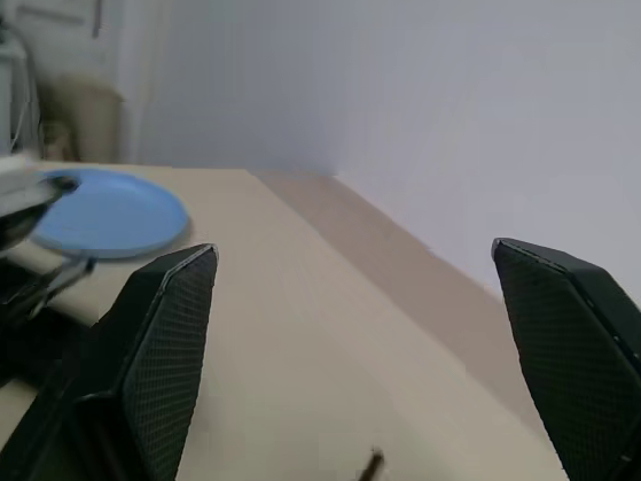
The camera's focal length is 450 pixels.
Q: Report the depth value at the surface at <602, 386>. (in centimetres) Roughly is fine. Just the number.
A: 7
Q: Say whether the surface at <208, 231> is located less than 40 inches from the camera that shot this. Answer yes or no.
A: yes
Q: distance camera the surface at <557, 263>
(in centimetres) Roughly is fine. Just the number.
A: 8
